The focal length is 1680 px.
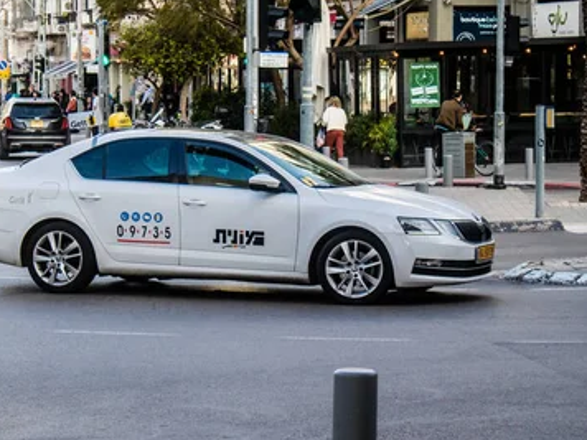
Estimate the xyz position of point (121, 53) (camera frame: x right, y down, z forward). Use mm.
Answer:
(-6427, -6212, 62598)

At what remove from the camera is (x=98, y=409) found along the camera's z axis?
374 inches

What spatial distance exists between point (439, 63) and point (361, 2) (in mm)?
10401

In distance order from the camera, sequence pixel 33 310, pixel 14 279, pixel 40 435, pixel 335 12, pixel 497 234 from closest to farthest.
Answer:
pixel 40 435 → pixel 33 310 → pixel 14 279 → pixel 497 234 → pixel 335 12

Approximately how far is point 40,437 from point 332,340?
3.90 metres

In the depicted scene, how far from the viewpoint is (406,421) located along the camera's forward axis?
9.14 m

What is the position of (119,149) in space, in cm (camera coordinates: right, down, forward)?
(-161, -65, 1549)

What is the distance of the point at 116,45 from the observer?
72.3m

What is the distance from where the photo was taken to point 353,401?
495cm

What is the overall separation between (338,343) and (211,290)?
12.8 ft

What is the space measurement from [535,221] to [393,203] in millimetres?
9012

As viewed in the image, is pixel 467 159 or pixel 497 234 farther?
pixel 467 159

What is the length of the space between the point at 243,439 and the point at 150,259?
21.5 feet

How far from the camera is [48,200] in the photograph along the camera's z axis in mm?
15372

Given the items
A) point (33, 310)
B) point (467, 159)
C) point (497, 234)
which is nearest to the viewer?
point (33, 310)

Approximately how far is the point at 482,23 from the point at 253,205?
1206 inches

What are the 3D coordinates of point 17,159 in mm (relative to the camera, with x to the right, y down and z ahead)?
(-8055, -1779, 48904)

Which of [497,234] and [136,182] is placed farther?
[497,234]

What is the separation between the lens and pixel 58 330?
12863 millimetres

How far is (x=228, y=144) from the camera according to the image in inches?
596

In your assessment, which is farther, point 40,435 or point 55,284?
point 55,284

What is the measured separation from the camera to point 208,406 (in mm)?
9562

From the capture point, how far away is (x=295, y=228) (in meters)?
14.7
